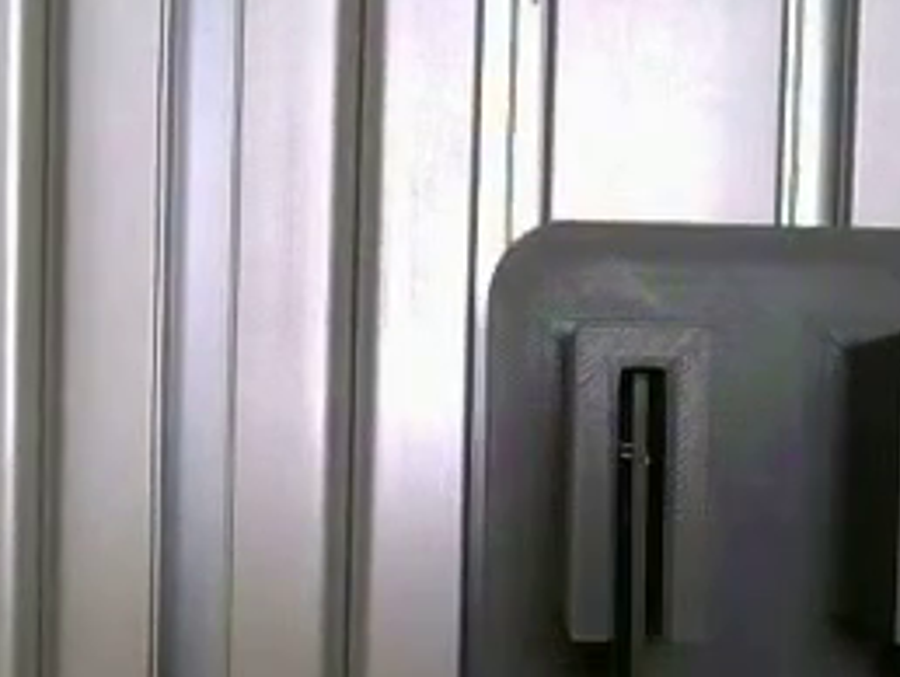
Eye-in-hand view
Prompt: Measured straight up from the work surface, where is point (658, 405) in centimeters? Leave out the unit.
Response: 2.9

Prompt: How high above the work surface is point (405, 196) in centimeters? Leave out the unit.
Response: 0.0

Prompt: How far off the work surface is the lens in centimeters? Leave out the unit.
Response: 18.0

